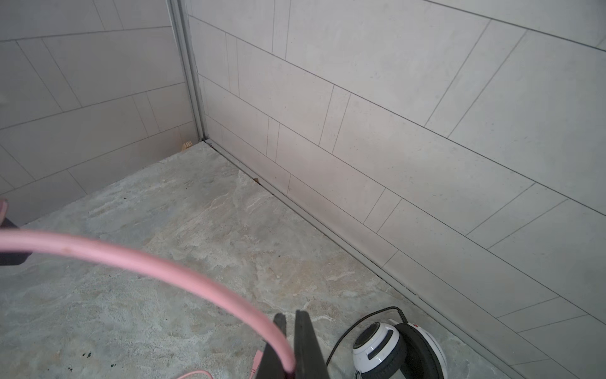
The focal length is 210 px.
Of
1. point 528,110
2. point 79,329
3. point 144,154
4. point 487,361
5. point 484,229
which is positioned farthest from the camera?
point 144,154

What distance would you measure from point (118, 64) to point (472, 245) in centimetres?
86.7

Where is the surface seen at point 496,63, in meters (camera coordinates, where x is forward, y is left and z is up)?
(0.260, -0.248, 0.160)

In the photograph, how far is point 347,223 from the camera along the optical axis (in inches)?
22.41

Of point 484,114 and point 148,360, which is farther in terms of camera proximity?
point 148,360

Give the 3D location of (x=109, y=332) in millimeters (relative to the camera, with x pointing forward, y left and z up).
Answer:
(390, 335, -220)

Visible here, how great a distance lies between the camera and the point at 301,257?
1.751 ft

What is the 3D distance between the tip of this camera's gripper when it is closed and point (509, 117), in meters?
0.370

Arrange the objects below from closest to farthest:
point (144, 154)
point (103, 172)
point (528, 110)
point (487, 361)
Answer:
1. point (528, 110)
2. point (487, 361)
3. point (103, 172)
4. point (144, 154)

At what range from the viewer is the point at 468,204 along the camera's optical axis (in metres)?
0.360

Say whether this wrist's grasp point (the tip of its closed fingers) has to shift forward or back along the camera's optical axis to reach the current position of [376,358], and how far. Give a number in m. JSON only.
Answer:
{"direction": "forward", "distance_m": 0.252}

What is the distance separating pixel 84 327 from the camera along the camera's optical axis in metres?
0.390

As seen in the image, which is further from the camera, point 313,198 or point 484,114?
point 313,198

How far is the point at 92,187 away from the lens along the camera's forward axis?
61.7 cm

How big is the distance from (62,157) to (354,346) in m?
0.786

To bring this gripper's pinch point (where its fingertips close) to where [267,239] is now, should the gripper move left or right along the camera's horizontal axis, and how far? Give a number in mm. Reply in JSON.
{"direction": "left", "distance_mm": 62}

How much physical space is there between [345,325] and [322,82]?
468mm

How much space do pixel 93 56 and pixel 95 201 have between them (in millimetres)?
322

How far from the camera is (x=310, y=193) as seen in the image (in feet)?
1.989

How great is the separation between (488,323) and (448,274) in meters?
0.123

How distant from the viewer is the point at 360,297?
49.3 cm

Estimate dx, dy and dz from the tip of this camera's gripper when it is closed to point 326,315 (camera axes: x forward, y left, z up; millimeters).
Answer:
(365, -76, -174)

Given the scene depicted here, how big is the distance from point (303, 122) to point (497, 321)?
56.2 cm

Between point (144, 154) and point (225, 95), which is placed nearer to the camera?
point (225, 95)

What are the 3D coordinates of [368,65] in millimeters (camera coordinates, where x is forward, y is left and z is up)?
(350, -125, 212)

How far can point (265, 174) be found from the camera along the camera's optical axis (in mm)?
699

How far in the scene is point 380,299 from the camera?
1.625 ft
